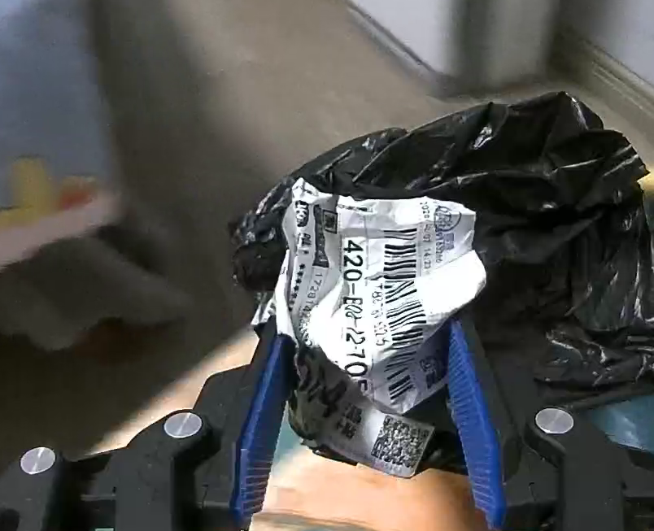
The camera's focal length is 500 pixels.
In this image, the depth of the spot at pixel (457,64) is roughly 71.5 cm.
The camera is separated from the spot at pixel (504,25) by 68.9 cm.
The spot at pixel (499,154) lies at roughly 13.3 cm from the camera.
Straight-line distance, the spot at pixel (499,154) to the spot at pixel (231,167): 61.9 cm.
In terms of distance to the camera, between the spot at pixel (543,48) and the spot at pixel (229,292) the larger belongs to the spot at pixel (543,48).
